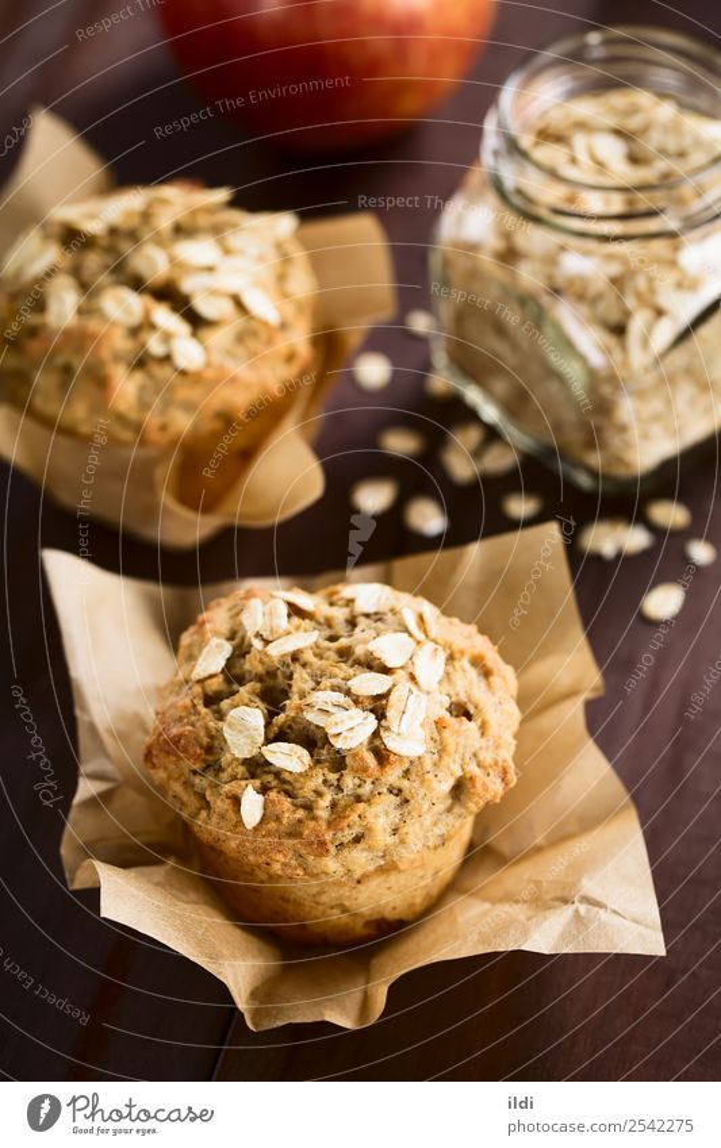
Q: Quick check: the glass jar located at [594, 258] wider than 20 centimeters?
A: Nope
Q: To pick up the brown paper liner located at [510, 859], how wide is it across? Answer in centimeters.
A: 11.4 centimeters
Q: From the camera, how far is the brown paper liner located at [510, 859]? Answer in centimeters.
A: 38.1 centimeters
